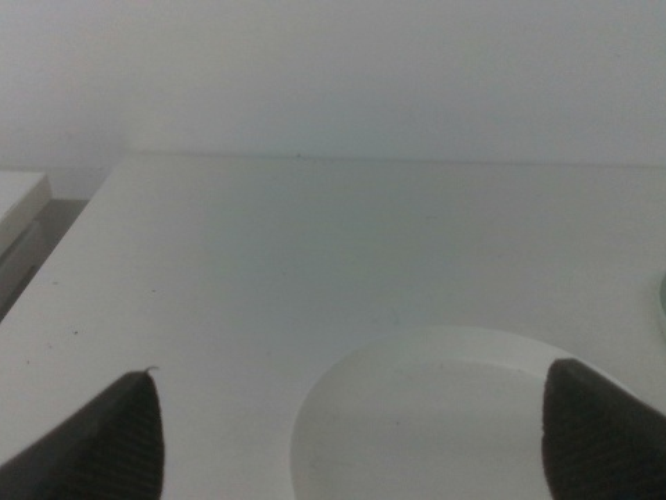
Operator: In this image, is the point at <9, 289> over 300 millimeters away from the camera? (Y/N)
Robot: Y
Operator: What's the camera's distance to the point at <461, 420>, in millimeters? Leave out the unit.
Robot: 331
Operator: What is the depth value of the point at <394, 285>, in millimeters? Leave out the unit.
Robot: 436
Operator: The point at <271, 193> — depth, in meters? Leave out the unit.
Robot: 0.551
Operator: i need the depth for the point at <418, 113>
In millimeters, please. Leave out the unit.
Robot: 594
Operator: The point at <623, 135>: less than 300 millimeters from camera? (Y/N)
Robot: N
